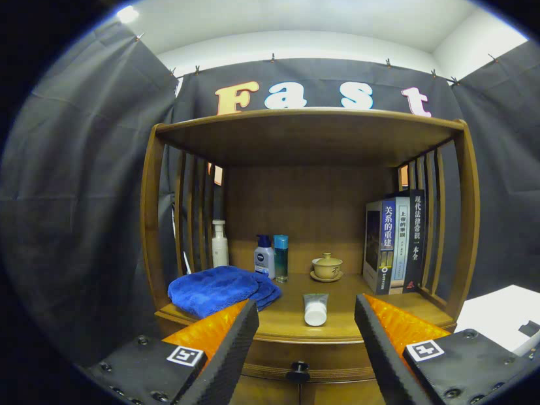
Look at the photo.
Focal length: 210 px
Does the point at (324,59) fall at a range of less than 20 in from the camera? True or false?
false
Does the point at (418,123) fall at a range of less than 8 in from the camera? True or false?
false
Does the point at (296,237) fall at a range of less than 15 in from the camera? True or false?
false
